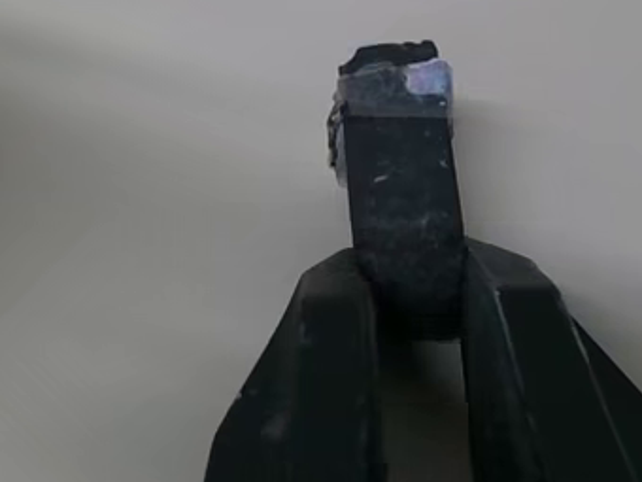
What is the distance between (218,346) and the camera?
10.5 cm

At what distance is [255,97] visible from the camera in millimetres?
124

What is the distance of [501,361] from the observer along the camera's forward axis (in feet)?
0.23

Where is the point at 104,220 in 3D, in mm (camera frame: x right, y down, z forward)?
(-33, -3, 114)

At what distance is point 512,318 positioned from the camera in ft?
0.24

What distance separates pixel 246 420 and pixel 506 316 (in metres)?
0.03

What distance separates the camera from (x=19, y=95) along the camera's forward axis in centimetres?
12.4

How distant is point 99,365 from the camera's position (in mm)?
105

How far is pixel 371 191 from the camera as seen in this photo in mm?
94

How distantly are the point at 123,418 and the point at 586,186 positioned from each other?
0.08 metres

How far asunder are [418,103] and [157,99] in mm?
48

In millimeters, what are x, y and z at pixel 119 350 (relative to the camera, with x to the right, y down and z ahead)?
(-28, 15, 105)

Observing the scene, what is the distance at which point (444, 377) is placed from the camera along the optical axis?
3.70 inches

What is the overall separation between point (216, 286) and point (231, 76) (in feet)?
0.13

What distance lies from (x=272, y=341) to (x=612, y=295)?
55 mm

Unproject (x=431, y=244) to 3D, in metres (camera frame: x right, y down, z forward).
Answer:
(0.014, 0.000, 0.091)

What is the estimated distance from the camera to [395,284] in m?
0.09
